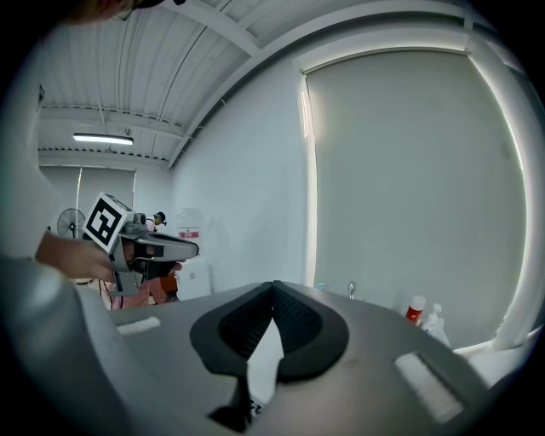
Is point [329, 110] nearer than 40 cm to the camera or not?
No.
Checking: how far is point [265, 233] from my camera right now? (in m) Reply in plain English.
Point [265, 233] lies at roughly 0.815 m from the camera.
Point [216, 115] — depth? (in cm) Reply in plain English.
The depth of point [216, 115] is 137.2 cm.
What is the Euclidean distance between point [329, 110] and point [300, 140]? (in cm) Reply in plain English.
The straight-line distance between point [329, 110] and point [300, 140] is 35.3 cm.
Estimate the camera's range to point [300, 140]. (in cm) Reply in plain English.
Point [300, 140] has a depth from the camera of 67.0 cm.
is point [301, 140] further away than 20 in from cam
Yes.
